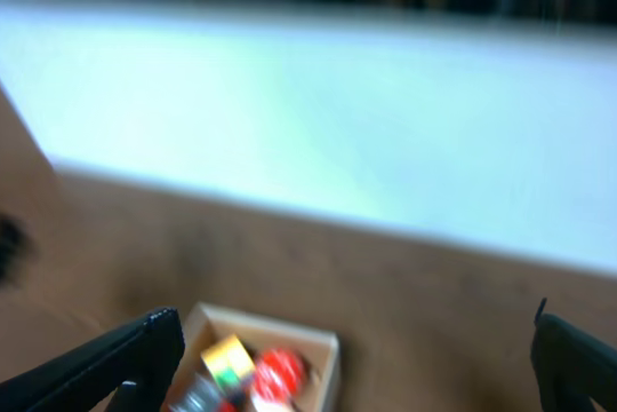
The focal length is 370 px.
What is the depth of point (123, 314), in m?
0.590
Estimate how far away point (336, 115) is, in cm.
61.6
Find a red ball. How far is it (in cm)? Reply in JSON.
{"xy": [280, 377], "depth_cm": 44.3}
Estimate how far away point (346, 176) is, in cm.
69.2
